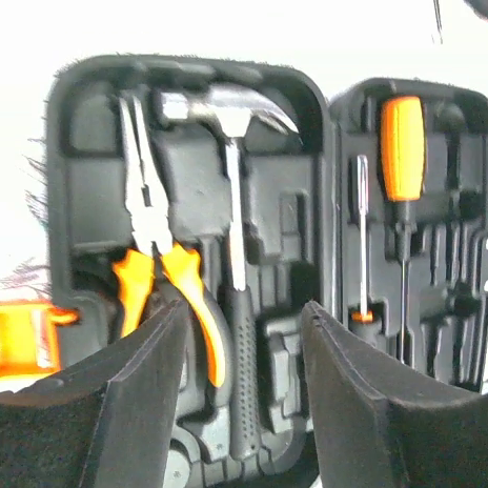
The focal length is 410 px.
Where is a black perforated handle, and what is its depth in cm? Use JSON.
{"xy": [244, 446], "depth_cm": 24.0}
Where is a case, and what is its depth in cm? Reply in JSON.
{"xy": [300, 220], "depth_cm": 23.5}
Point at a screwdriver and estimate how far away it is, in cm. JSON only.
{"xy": [403, 136], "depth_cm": 25.7}
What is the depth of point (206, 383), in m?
0.225
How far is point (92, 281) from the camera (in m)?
0.188
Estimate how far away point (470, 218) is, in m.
0.311
